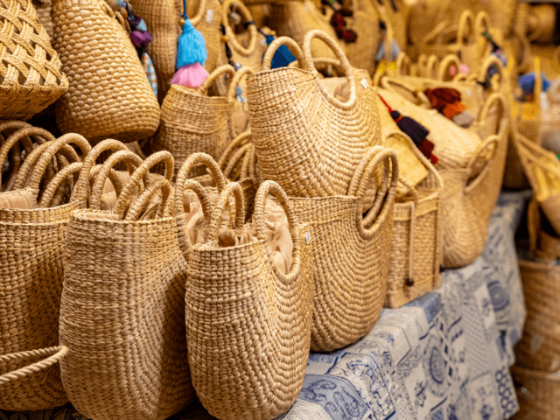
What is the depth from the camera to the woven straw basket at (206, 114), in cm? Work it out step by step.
Edge pixels: (218, 67), (217, 159)
Actual size across the line of sight ≈ 23.7 cm
Size in pixels = √((218 - 217)² + (159 - 67)²) = 92 px
Focal length ≈ 500 px
Distance from the camera = focal length · actual size / size in pixels = 500 · 23.7 / 92 = 128.8 cm
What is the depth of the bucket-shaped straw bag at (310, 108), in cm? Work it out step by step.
Edge pixels: (314, 29), (313, 197)
Actual size across the line of sight ≈ 36.4 cm
Size in pixels = √((314 - 313)² + (197 - 29)²) = 168 px
Distance from the camera = focal length · actual size / size in pixels = 500 · 36.4 / 168 = 108.3 cm
